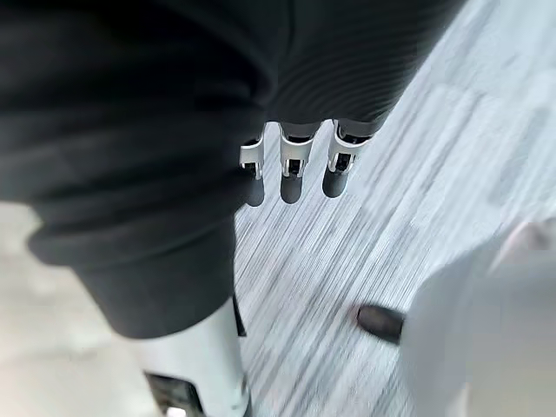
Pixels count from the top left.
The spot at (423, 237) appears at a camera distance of 51.6cm.
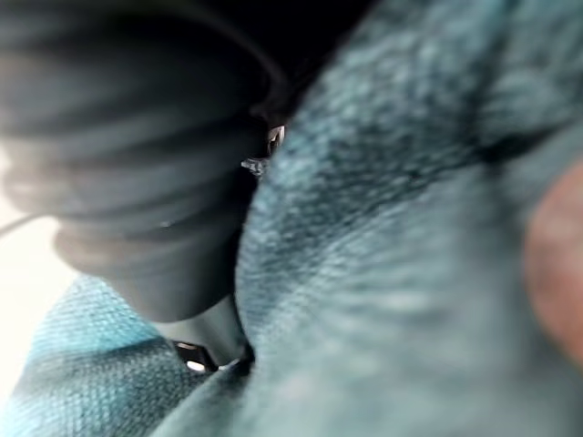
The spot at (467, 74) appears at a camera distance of 6.3cm.
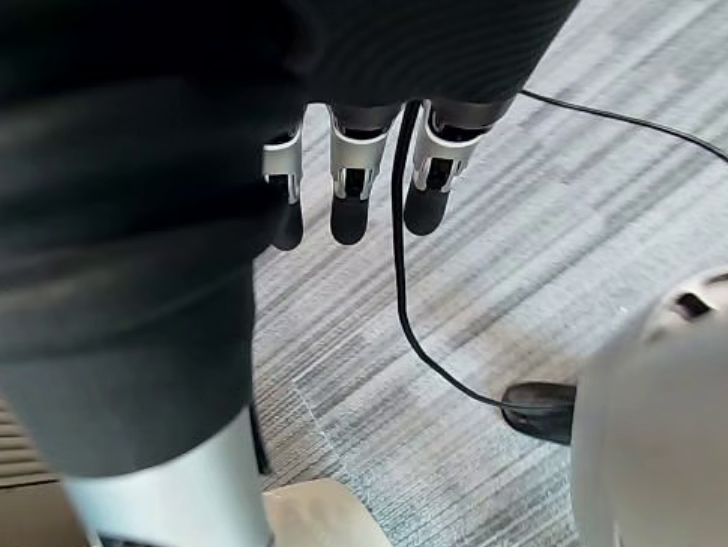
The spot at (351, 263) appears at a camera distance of 66.5cm.
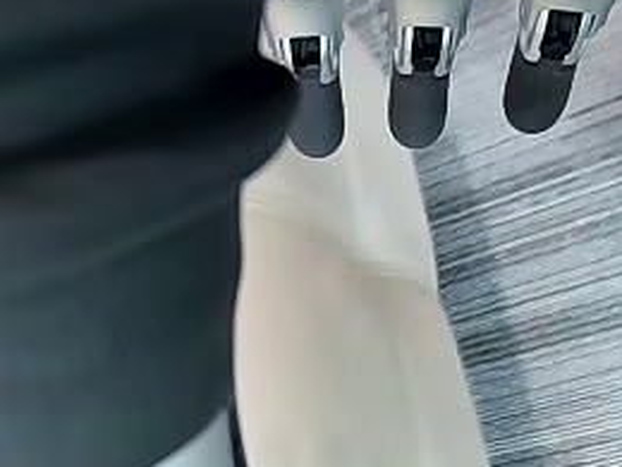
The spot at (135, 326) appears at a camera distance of 6.1cm.
